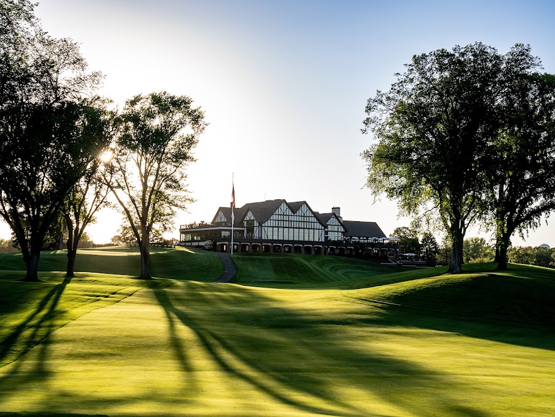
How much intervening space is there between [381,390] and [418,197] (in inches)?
1220

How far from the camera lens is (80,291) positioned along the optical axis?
3575 cm

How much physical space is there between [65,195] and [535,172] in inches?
1625

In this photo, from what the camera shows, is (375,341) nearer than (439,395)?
No

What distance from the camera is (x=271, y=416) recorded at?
10163 mm

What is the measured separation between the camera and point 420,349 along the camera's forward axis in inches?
896

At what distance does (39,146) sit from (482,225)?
3509 cm

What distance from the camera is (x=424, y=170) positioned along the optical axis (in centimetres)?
4199

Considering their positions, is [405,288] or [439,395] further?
[405,288]

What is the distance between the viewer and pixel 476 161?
42436 mm

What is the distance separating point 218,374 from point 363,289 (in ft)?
92.9

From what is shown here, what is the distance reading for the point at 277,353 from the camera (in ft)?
66.6

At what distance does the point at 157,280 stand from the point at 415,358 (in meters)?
34.1

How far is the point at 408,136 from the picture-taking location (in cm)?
4407

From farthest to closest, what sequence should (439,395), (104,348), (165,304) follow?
(165,304) → (104,348) → (439,395)

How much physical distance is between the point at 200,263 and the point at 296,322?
49920 mm

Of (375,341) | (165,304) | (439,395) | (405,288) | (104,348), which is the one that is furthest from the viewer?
(405,288)

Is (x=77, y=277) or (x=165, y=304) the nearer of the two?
(x=165, y=304)

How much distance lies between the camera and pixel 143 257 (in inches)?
1964

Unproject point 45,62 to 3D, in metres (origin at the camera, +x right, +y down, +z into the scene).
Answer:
(-16.86, -10.61, 35.32)

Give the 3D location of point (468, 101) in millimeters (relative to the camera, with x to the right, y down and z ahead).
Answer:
(16199, -9041, 41395)

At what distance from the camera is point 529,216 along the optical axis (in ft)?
148

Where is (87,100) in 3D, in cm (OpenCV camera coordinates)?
(-1577, -893, 4039)
